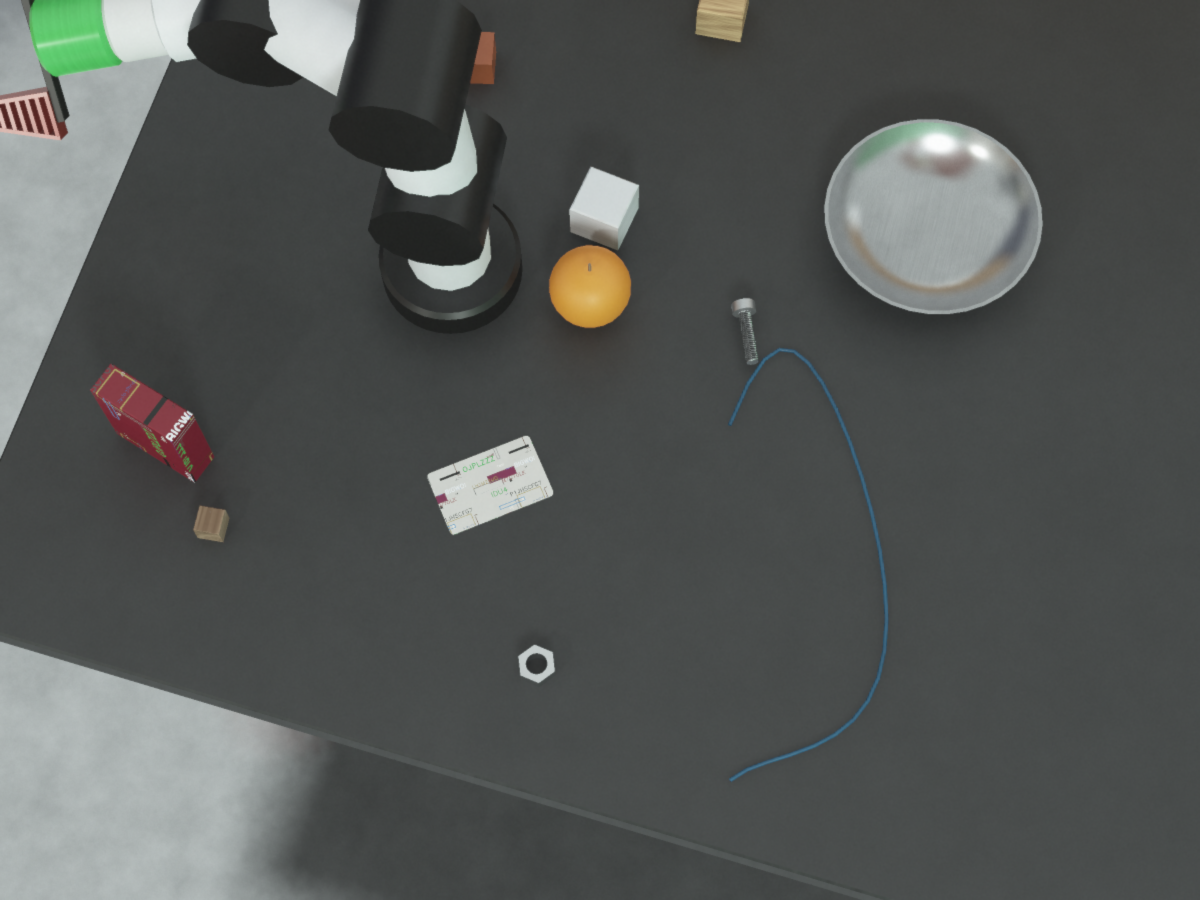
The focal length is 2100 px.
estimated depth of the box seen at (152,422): 1.56m
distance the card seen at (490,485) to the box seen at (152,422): 0.26m
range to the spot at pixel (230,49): 1.48m
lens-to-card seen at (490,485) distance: 1.64m
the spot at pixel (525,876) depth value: 2.24m
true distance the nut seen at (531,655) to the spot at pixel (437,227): 0.33m
